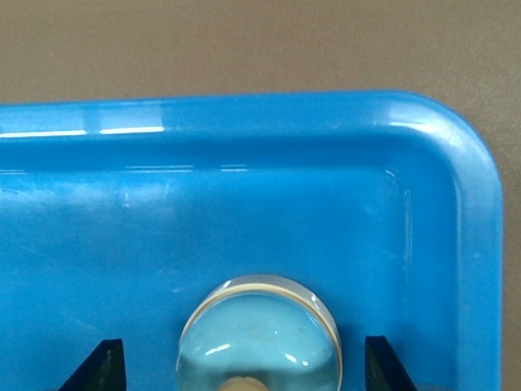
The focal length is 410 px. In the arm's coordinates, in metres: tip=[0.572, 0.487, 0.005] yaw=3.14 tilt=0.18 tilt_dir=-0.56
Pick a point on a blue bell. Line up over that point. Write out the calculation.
Blue bell: pixel (256, 361)
Spot straight below the gripper: (245, 344)
Offset right in the image ≈ 0.011 m
Offset up in the image ≈ 0.007 m (measured in the arm's xy plane; from this camera angle, the point appears below the landing spot)
Image right, in the arm's axes = (cos(yaw), sin(yaw)) = (cos(3.14), sin(3.14)) = (-1.000, 0.002)
Image up, in the arm's axes = (-sin(yaw), cos(yaw)) = (-0.002, -1.000)
Move = offset right × image right + offset up × image up = 0.011 × (-1.000, 0.002) + 0.007 × (-0.002, -1.000) = (-0.011, -0.007) m
Goal = tip + move = (0.572, 0.487) + (-0.011, -0.007) = (0.561, 0.480) m
Distance to move = √((-0.011)² + (-0.007)²) = 0.013 m
Already lined up (within 0.02 m)? 0.013 < 0.02, so yes
